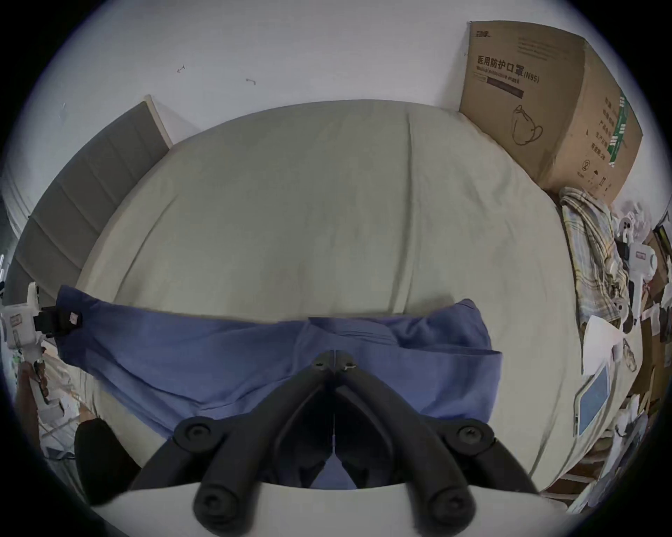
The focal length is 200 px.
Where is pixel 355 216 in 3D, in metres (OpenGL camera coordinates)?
(0.026, 0.069, -0.253)

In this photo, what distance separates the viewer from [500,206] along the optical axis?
252 millimetres

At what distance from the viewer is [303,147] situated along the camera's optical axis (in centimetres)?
37.6

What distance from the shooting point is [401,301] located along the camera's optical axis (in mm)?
189

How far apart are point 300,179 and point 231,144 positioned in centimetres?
36.9

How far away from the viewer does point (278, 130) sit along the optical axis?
46.6 centimetres

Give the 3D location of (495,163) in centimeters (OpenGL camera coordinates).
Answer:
(38.7, 25.8, -33.5)

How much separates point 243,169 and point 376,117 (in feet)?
1.359

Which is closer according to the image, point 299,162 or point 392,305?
point 392,305

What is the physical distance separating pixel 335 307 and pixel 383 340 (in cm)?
6.0

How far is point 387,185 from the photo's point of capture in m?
0.283

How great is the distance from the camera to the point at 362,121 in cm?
45.1

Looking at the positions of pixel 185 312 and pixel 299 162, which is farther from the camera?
pixel 299 162

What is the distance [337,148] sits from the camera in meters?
0.362

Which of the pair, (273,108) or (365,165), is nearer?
(365,165)

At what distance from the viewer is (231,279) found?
218 millimetres

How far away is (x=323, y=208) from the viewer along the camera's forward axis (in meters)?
0.265

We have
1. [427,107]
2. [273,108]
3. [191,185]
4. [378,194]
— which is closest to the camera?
[378,194]

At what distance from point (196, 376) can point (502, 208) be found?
0.493 meters

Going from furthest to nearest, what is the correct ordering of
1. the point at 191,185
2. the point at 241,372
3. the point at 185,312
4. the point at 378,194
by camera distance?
the point at 191,185
the point at 378,194
the point at 185,312
the point at 241,372

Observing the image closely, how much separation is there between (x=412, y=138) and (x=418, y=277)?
1.239 feet

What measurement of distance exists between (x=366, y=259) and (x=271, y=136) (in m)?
0.464

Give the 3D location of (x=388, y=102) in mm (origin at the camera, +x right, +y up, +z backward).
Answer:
(212, 674, -599)
